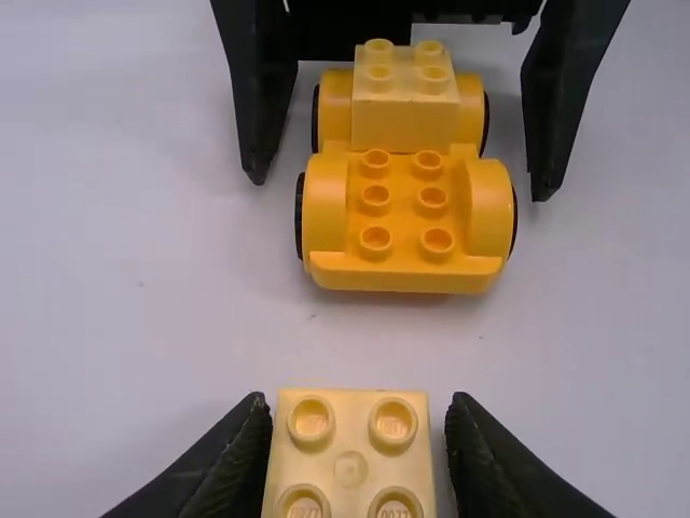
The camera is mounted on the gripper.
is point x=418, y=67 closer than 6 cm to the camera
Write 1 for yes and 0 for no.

0

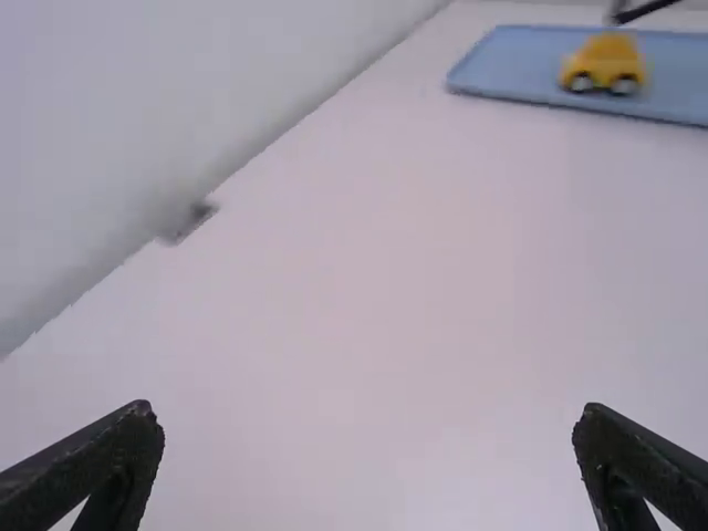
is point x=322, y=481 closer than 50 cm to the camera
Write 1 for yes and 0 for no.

1

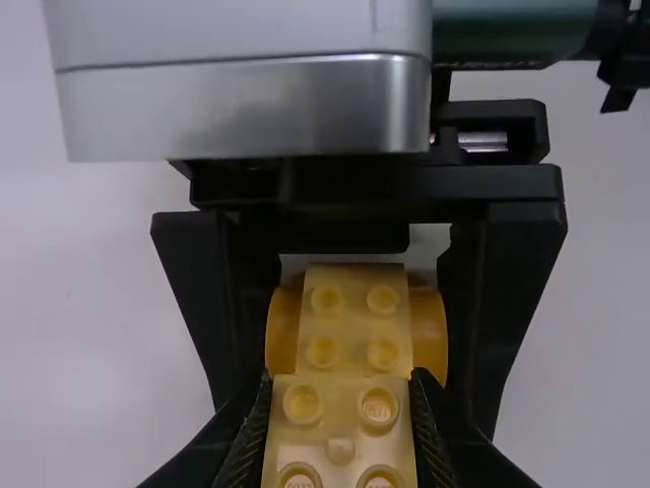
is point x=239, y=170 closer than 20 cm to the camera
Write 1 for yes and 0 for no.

1

